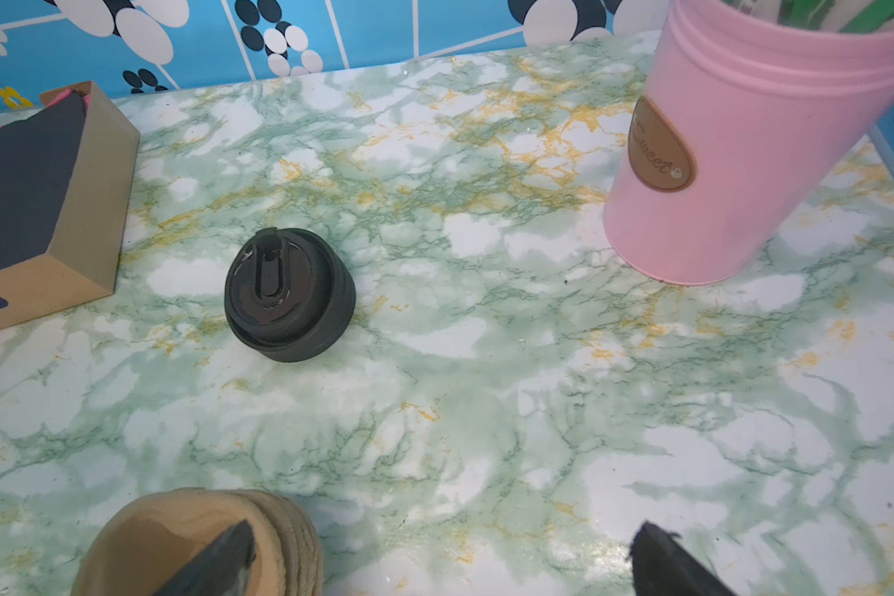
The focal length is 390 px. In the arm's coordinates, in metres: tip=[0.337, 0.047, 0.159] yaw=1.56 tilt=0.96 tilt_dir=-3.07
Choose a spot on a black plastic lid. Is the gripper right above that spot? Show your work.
Black plastic lid: pixel (288, 284)
Going straight down, the gripper lands at: (459, 549)
Gap right in the picture ≈ -0.113 m
Gap up in the picture ≈ 0.149 m
Picture right, in the arm's axes = (cos(yaw), sin(yaw)) = (cos(1.56), sin(1.56)) = (0.011, 1.000)
Picture up, in the arm's axes = (-sin(yaw), cos(yaw)) = (-1.000, 0.011)
Move = gap right × picture right + gap up × picture up = -0.113 × (0.011, 1.000) + 0.149 × (-1.000, 0.011) = (-0.150, -0.111) m
Goal = tip + move = (0.337, 0.047) + (-0.150, -0.111) = (0.187, -0.064) m
Length of the move = √((-0.150)² + (-0.111)²) = 0.187 m
Lined up (within 0.02 m)? 0.187 ≥ 0.02, so no
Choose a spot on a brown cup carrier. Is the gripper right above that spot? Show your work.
Brown cup carrier: pixel (164, 528)
Going straight down, the gripper lands at: (459, 549)
Gap right in the picture ≈ -0.139 m
Gap up in the picture ≈ 0.006 m
Picture right, in the arm's axes = (cos(yaw), sin(yaw)) = (cos(1.56), sin(1.56)) = (0.011, 1.000)
Picture up, in the arm's axes = (-sin(yaw), cos(yaw)) = (-1.000, 0.011)
Move = gap right × picture right + gap up × picture up = -0.139 × (0.011, 1.000) + 0.006 × (-1.000, 0.011) = (-0.008, -0.139) m
Goal = tip + move = (0.337, 0.047) + (-0.008, -0.139) = (0.329, -0.092) m
Length of the move = √((-0.008)² + (-0.139)²) = 0.139 m
Lined up (within 0.02 m)? 0.139 ≥ 0.02, so no
